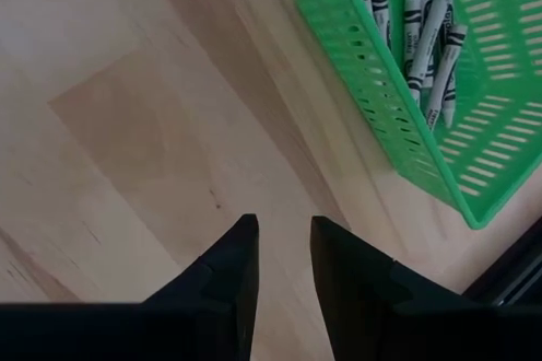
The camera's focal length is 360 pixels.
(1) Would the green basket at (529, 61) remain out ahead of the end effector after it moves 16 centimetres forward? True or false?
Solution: false
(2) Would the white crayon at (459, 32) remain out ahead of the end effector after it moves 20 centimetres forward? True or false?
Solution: false
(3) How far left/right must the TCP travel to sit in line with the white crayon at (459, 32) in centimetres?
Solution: Roughly 10.3 centimetres right for the white crayon at (459, 32).
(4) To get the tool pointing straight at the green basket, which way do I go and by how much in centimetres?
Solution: Just 15.0 centimetres right and 4.1 centimetres up.
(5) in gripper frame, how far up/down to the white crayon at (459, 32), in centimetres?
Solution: The gripper's vertical error to the white crayon at (459, 32), expressed in its own frame, is 5.6 centimetres up.
